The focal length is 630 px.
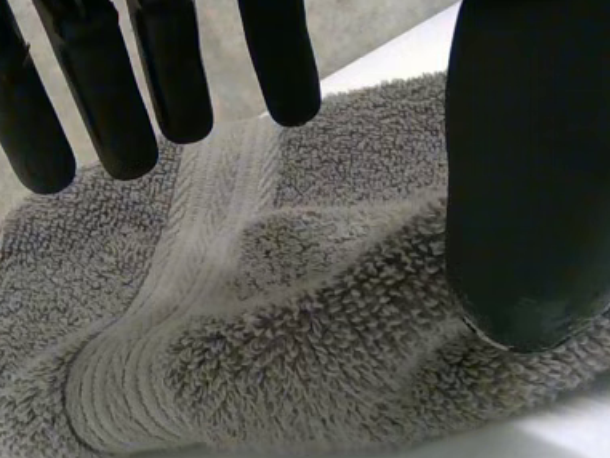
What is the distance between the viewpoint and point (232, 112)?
0.609 meters

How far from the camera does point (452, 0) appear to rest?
0.741 meters

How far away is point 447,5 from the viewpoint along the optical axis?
0.739 metres

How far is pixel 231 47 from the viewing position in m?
0.603

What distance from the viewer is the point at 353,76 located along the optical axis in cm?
62.7
